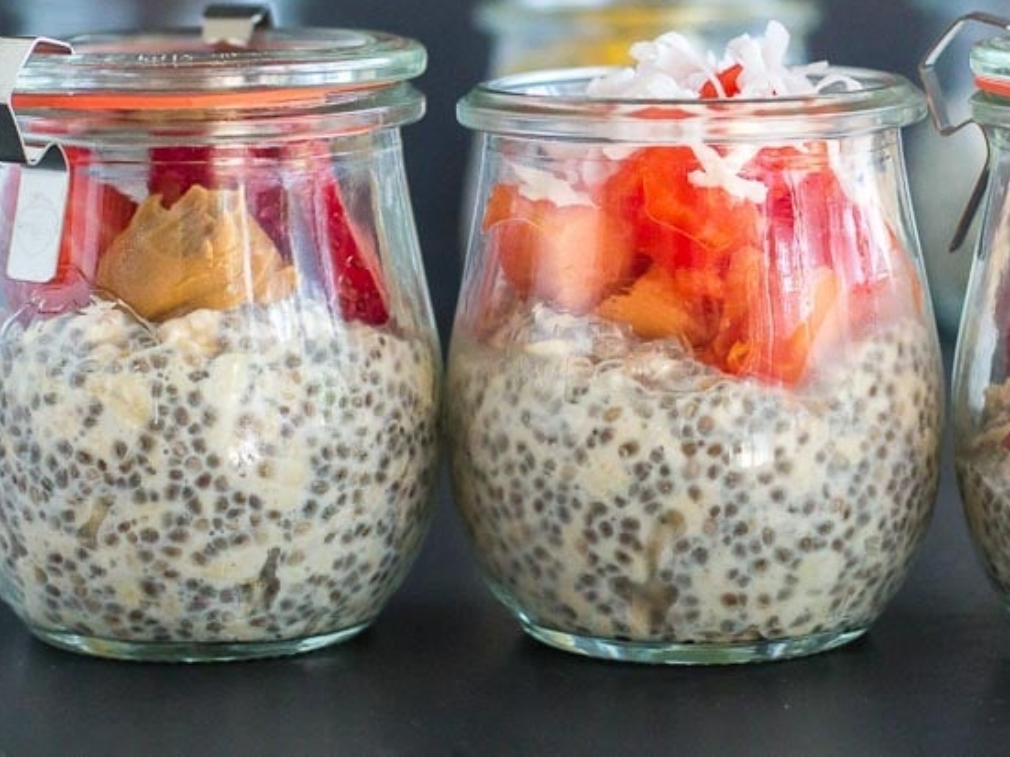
- Depth to the metal clamp at (13, 149), please. [cm] Format: JSON
- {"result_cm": 44.4}
